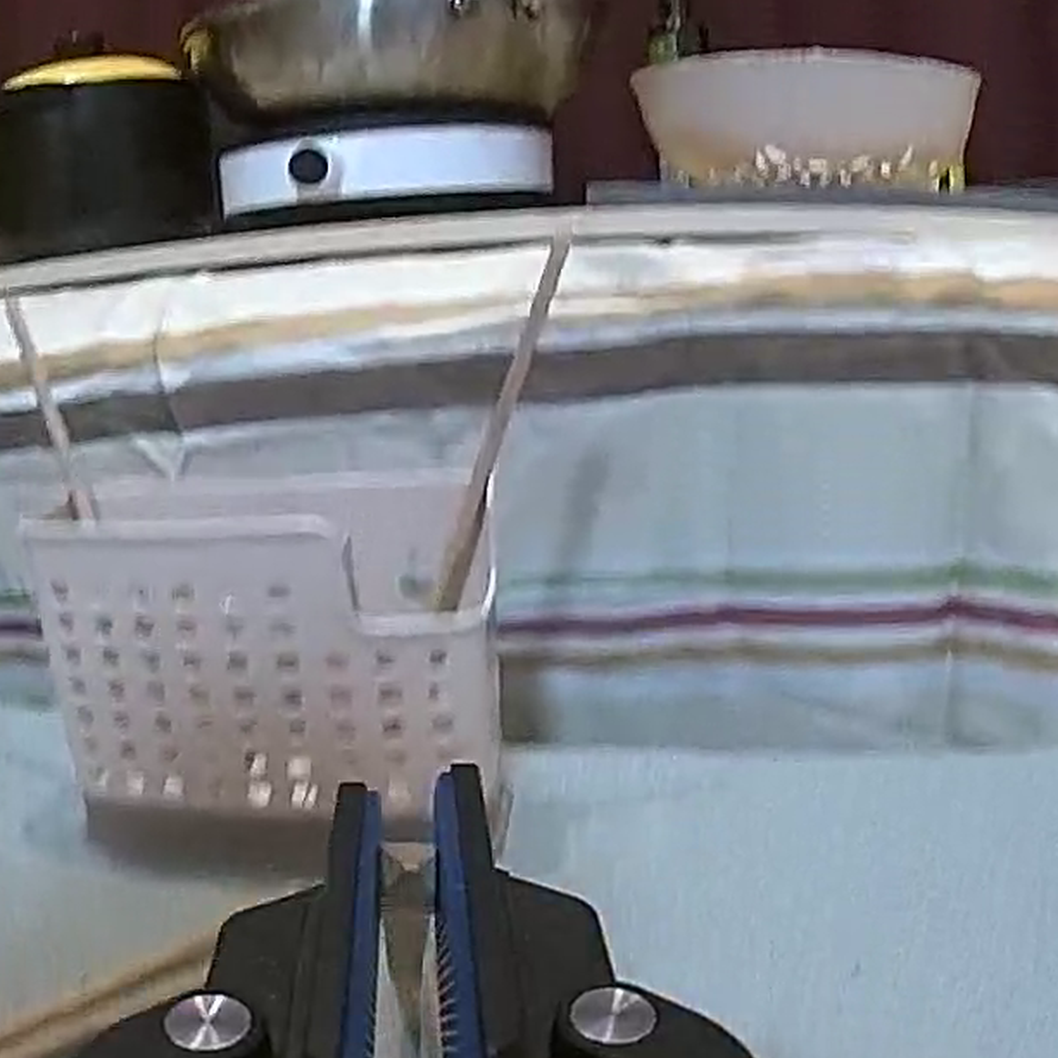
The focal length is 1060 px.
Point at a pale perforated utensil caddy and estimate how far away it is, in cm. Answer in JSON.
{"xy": [245, 636], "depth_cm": 38.9}
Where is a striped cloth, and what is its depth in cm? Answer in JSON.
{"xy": [850, 487], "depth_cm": 51.0}
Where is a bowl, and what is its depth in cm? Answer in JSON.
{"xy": [755, 114], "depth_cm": 54.9}
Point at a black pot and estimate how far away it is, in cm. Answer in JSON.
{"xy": [94, 152], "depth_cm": 77.4}
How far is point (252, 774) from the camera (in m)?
0.409
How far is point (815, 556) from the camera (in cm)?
52.5
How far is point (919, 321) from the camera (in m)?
0.476
